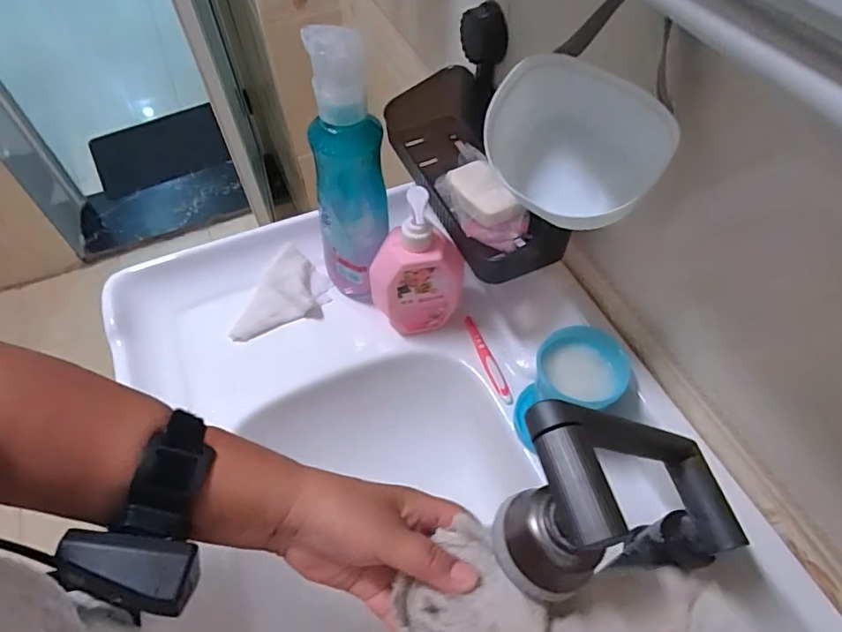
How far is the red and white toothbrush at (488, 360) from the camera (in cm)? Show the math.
Opposite edges: (467, 316), (508, 404)
Real size across the view ≈ 10.7 cm
Size in the image = sqrt((508 - 467)^2 + (404 - 316)^2) = 97 px
Focal length ≈ 530 px
Depth = focal length * real size / size in the image = 530 * 10.7 / 97 = 58.5 cm
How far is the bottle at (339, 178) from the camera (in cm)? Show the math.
Opposite edges: (337, 25), (356, 297)
Real size across the view ≈ 27.0 cm
Size in the image = sqrt((356 - 337)^2 + (297 - 25)^2) = 273 px
Depth = focal length * real size / size in the image = 530 * 27.0 / 273 = 52.4 cm
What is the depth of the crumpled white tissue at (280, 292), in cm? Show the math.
Opposite edges: (293, 243), (238, 342)
Real size across the view ≈ 13.3 cm
Size in the image = sqrt((293 - 238)^2 + (342 - 243)^2) = 113 px
Depth = focal length * real size / size in the image = 530 * 13.3 / 113 = 62.4 cm
